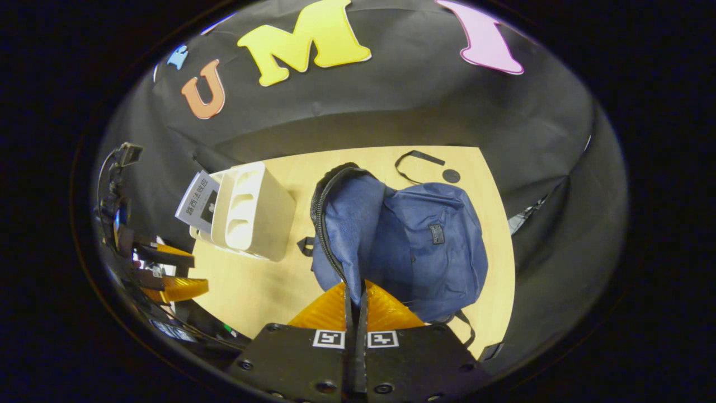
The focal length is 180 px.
Work out how far the point at (463, 143) is from the camera's viewpoint. (Unit: centimeters) No need to be exact.
=> Roughly 52 cm.
I'd like to know the distance between the point at (463, 143) and the point at (476, 169). (Unit: centimeters) No need to be exact.
=> Roughly 13 cm.
distance camera the point at (406, 286)
(Unit: centimeters) No need to be exact.
=> Roughly 31 cm.
Depth estimate for the point at (364, 124), please. (Unit: centimeters) No need to be exact.
=> Roughly 51 cm.
Need the farther of the point at (476, 169) and the point at (458, 99) from the camera.
=> The point at (476, 169).
How far apart, point to point, are the point at (364, 124) and the point at (264, 319), in centimeters? No need to be exact.
=> Roughly 73 cm.
